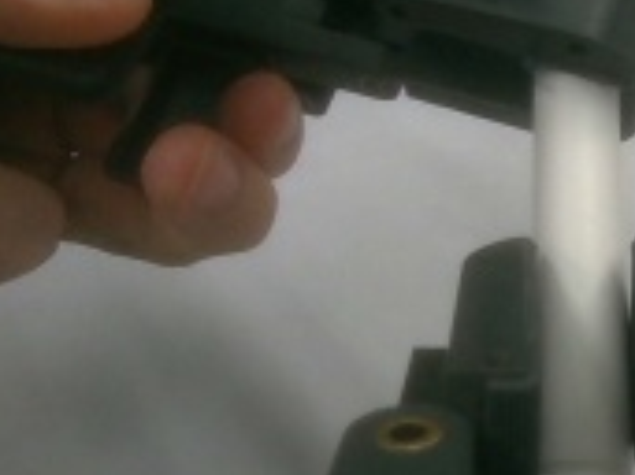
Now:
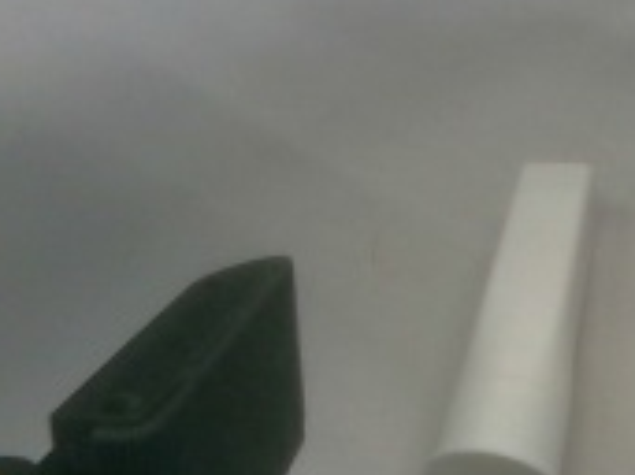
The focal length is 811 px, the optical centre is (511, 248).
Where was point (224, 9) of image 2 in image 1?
[449, 189]
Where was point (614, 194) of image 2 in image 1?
out of view
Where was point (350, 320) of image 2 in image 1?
out of view
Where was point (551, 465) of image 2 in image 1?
out of view
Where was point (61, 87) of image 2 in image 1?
[257, 267]
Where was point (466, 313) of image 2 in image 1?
out of view
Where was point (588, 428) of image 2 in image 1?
out of view
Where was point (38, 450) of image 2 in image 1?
out of view
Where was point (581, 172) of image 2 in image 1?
out of view
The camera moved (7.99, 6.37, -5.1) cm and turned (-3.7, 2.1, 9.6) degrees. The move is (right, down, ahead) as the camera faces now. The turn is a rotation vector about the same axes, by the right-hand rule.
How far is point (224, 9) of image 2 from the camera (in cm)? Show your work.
In image 1: (449, 189)
Lens distortion: small
With the camera's turn undone = (449, 189) rotated by (3.7, -2.1, -9.6) degrees = (405, 150)
Shift in x = 405 - 224 = 181 px
Pixels from centre = 405 - 511 = -106 px
Depth = (focal length × move right - pixels from centre × move ahead) / shift = (811 × 7.99 - (-106) × (-5.1)) / 181 = (6479.89 - 540.6) / 181 = 5939.29 / 181 = 32.8 cm
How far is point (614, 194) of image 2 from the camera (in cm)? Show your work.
In image 1: out of view, so can't triangulate
Depth by eye ≈ 22.5 cm
